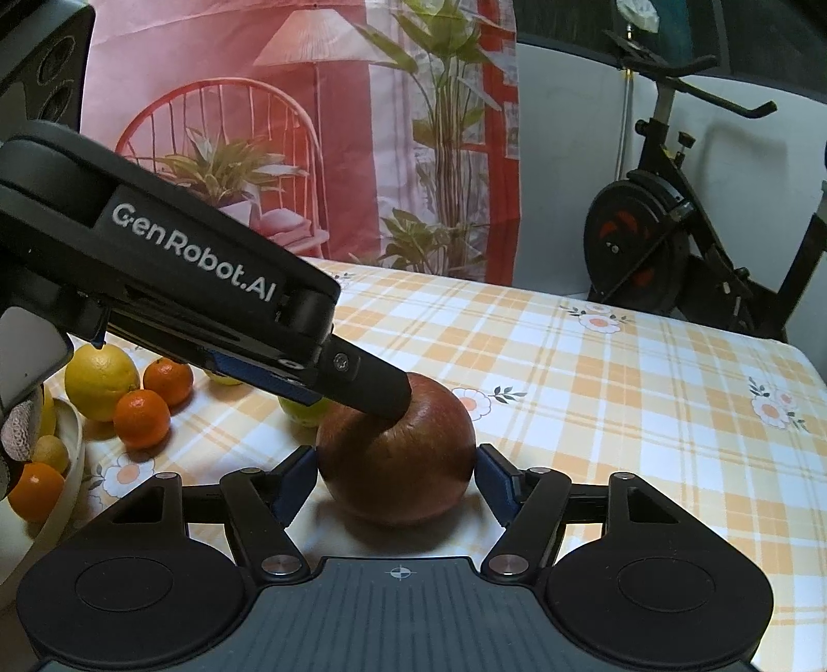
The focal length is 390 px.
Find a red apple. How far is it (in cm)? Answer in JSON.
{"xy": [406, 472], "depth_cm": 12.2}
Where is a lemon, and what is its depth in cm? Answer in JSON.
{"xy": [98, 376], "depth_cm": 19.9}
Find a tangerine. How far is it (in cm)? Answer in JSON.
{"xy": [142, 411], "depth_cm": 19.0}
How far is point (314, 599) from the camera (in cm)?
4.7
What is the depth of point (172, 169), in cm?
54.1
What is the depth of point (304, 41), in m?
0.51
